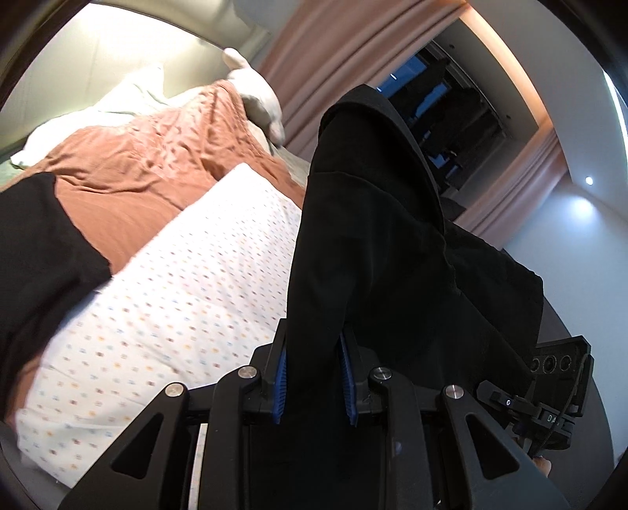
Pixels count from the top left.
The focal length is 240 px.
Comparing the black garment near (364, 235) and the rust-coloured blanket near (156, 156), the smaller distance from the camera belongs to the black garment.
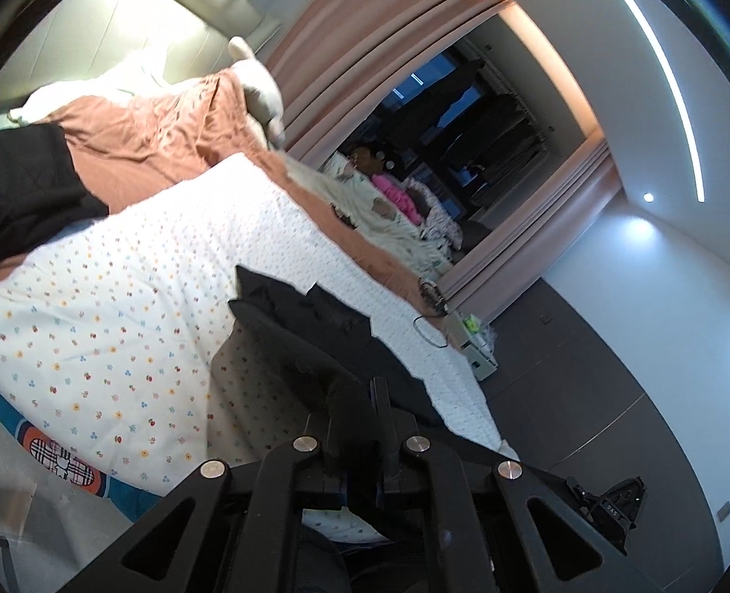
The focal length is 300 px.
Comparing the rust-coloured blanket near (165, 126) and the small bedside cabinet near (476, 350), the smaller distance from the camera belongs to the rust-coloured blanket.
